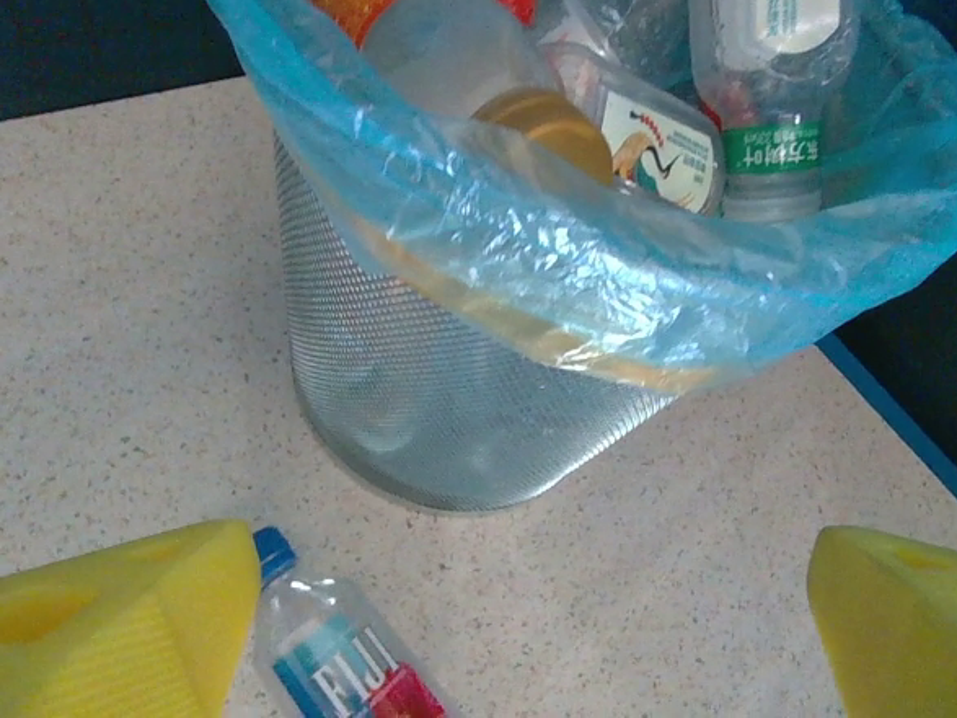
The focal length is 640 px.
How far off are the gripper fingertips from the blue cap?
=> That's about 10.6 inches.
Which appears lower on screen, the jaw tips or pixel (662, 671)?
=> Pixel (662, 671) is lower in the photo.
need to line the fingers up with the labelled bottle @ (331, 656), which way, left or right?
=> Hmm, left.
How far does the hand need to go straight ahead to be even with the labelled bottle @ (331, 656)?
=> The labelled bottle @ (331, 656): 5.7 inches.
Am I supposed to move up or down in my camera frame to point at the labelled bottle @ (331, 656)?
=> Move the hand down.
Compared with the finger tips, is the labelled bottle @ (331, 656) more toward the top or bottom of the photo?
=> The labelled bottle @ (331, 656) is closer to the bottom edge than the finger tips.
